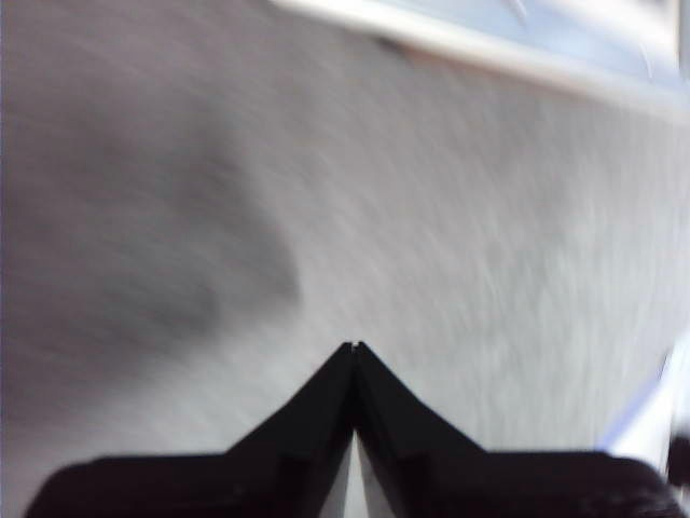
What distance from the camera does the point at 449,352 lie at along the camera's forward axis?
0.214 meters

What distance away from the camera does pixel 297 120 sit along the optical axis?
0.150 metres

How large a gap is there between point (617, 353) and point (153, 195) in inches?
14.07

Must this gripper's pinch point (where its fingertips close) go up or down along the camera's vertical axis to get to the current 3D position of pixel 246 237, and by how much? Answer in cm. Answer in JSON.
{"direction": "up", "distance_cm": 3.6}

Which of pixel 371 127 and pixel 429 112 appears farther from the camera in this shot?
pixel 429 112

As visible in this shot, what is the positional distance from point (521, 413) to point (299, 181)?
0.191 m

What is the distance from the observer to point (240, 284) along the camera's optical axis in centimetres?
14.1

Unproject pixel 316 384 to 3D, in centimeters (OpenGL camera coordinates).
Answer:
(-0.8, -2.7, -10.4)

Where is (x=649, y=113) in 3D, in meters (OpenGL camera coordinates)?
(0.224, 0.110, -0.371)

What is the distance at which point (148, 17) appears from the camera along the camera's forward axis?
0.389 feet

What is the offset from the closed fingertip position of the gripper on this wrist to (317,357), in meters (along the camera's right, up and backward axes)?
(-0.013, -0.003, -0.039)

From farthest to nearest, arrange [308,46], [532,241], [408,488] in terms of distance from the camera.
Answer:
[532,241] > [308,46] > [408,488]

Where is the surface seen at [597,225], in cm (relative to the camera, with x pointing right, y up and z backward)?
(15.8, 2.3, -31.9)

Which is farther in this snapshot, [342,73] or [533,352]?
[533,352]

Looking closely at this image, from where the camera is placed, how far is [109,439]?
0.118 meters

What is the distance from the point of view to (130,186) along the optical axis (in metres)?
0.118

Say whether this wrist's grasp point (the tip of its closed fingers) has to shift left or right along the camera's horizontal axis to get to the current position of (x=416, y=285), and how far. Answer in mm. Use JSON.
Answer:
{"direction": "right", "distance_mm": 24}

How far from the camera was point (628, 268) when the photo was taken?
366mm

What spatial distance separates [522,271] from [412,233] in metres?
0.092

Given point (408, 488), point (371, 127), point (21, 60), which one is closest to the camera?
point (408, 488)

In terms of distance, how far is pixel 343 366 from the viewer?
11.3cm

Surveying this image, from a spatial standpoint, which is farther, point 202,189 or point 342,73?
point 342,73

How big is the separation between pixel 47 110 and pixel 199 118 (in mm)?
35

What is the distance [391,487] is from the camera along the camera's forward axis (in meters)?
0.077

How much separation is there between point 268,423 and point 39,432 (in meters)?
0.058

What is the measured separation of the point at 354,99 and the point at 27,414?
0.127 metres

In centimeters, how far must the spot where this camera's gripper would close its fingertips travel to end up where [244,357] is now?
3.8
